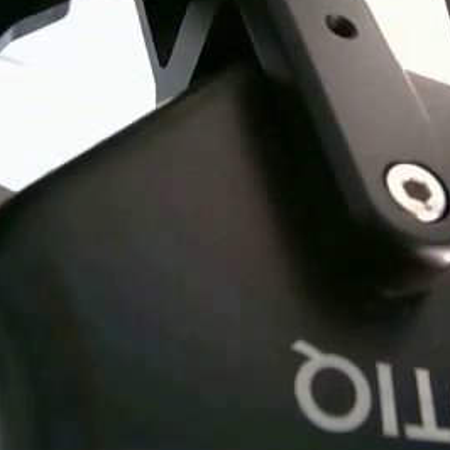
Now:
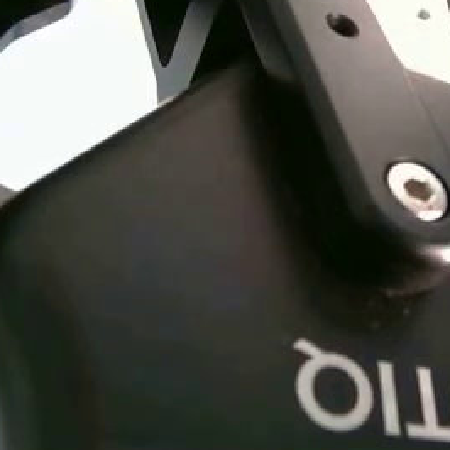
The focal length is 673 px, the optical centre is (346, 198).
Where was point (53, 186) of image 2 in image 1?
on the gripper
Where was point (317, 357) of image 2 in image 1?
moved
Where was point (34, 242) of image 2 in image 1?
on the gripper
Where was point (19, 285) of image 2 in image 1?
on the gripper
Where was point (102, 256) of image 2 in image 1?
on the gripper
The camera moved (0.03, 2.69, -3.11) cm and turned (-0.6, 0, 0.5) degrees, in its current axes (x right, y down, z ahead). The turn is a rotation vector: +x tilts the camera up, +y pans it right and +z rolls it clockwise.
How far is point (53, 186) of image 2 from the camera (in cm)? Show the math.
Same point in image 1: it moves with the camera, so can't triangulate
Depth by eye ~ 6.9 cm
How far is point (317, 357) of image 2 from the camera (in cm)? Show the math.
Same point in image 1: it moved, so can't triangulate
Depth by eye ~ 6.7 cm
